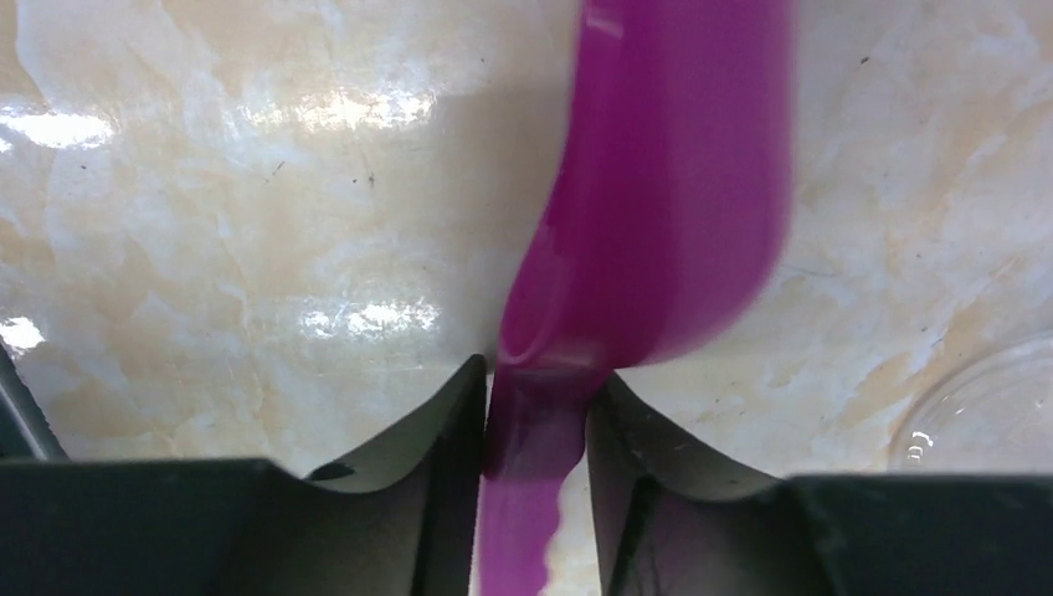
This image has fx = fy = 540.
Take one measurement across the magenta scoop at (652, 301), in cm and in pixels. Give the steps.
Real size ≈ 6.0 cm
Opposite edges: (519, 268), (732, 322)
Size in pixels = √((732 - 519)² + (322 - 268)²) = 220 px
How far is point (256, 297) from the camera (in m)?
0.142
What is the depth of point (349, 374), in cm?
15.3
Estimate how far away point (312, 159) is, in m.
0.126
